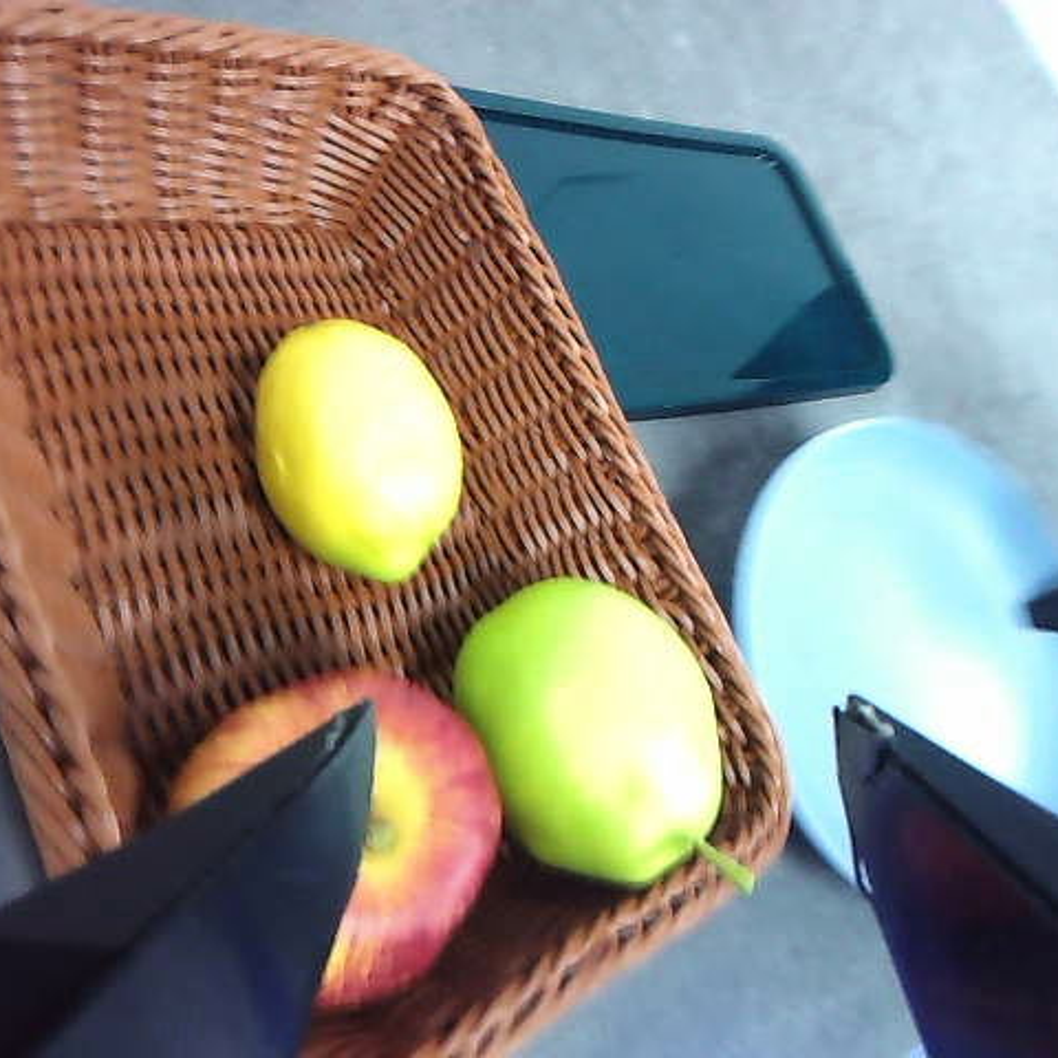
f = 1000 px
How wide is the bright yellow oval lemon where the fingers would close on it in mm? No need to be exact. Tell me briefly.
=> 57 millimeters, roughly.
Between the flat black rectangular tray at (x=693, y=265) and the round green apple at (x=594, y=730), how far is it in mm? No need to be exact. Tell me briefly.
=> That's roughly 308 millimeters.
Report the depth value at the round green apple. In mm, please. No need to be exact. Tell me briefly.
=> Estimated at 255 millimeters.
